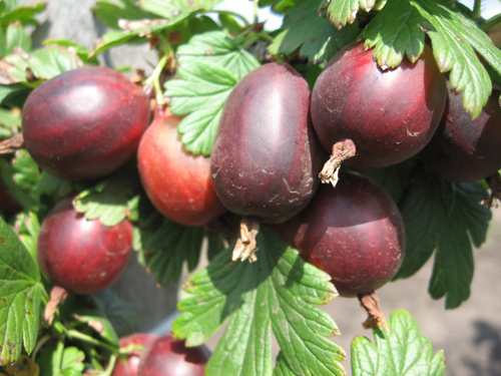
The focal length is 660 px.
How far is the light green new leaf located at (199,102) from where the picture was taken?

12.1 centimetres or so.

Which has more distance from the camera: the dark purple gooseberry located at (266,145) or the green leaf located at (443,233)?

The green leaf, by depth.

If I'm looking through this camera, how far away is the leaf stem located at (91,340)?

Estimated at 12.9 centimetres.

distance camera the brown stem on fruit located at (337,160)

Looks like 10.0 centimetres.

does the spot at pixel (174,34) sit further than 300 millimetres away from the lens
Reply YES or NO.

NO

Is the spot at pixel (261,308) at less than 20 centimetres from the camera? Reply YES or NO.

YES

